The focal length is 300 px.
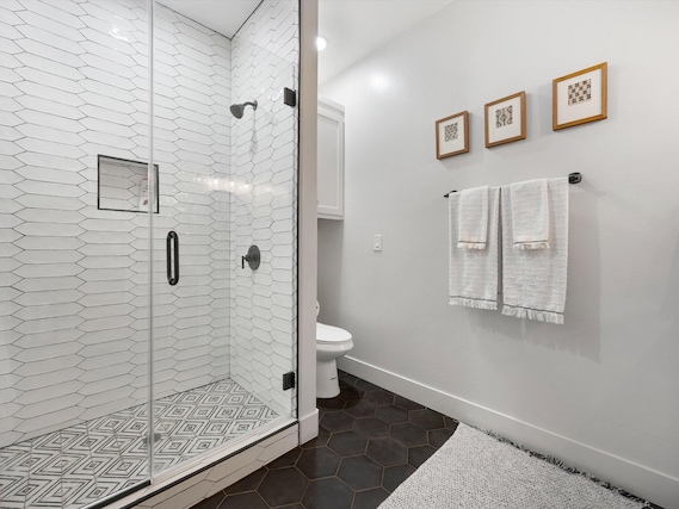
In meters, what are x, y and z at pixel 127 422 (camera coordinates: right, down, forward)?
(-1.25, 0.99, 1.73)

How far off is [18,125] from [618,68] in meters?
2.86

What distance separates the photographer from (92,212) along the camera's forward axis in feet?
5.67

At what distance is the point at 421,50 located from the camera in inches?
80.5

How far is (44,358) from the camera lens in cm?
158

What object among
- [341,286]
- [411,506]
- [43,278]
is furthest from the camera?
[341,286]

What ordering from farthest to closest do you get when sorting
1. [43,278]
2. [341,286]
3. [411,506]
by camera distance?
[341,286] → [43,278] → [411,506]

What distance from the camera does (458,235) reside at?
179cm

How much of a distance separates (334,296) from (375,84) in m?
1.72

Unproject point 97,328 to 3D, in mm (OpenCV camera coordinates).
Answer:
(-1438, 439, 1744)

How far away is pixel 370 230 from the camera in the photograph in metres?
2.38

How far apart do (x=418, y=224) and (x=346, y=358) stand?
4.12ft

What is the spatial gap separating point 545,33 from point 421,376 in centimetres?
205

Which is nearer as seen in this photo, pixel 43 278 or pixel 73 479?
pixel 73 479

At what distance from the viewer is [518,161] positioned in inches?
65.5

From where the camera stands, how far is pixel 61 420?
164 cm

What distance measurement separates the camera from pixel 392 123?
2220 mm

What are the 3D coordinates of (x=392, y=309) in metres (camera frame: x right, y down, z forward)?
(0.38, 0.40, 2.25)

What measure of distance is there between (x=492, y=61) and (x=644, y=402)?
1808 mm

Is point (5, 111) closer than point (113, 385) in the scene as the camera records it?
Yes

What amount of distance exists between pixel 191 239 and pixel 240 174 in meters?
0.49

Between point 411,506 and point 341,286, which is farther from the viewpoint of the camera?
point 341,286

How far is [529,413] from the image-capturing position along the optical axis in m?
1.63
